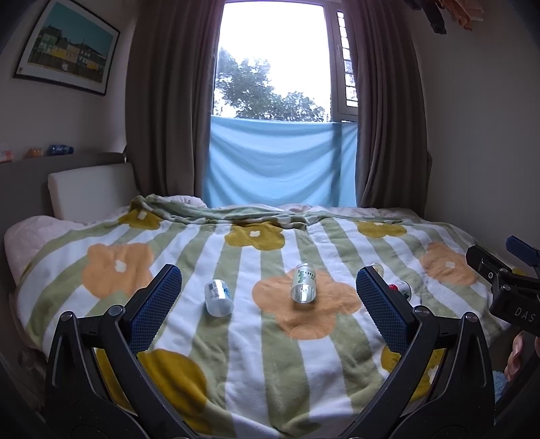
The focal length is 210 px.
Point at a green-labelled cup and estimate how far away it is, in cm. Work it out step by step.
Location: (303, 288)
Edge pixels: (292, 283), (316, 283)
Span in pixels = 316 - 292 = 24 px
Physical span: about 5.7 cm
Distance from the camera = focal length * physical span / span in pixels = 210 * 5.7 / 24 = 49.9 cm
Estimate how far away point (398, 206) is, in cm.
133.3
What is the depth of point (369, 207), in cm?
130.5
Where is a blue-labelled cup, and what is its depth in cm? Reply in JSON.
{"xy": [218, 297], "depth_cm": 40.8}
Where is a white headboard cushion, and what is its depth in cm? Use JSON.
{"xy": [90, 189], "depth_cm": 71.8}
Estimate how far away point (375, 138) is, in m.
1.197
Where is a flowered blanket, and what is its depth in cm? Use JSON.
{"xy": [270, 365], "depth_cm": 29.0}
